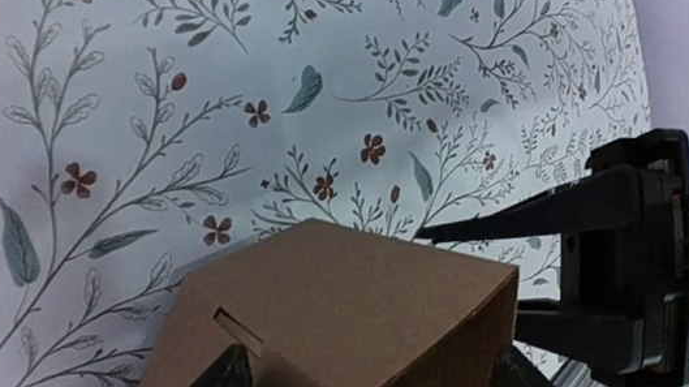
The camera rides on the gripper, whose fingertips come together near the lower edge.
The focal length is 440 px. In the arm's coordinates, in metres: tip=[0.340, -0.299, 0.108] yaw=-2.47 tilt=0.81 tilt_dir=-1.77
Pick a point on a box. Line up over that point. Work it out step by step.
Box: at (373, 336)
Going straight down, the gripper lands at: (213, 274)
Gap right in the picture ~ 0.002 m
Gap up in the picture ~ 0.007 m, ignoring height (the point only appears below the landing spot because of the viewpoint)
Picture right, in the arm's axes = (cos(yaw), sin(yaw)) = (cos(-2.47), sin(-2.47)) = (-0.783, -0.622)
Picture up, in the arm's axes = (-sin(yaw), cos(yaw)) = (0.622, -0.783)
Move = gap right * picture right + gap up * picture up = 0.002 * (-0.783, -0.622) + 0.007 * (0.622, -0.783) = (0.003, -0.007) m
Goal = tip + move = (0.340, -0.299) + (0.003, -0.007) = (0.343, -0.306) m
Distance to move = sqrt(0.003**2 + (-0.007)**2) = 0.008 m
Lined up already (within 0.02 m)? 0.008 < 0.02, so yes
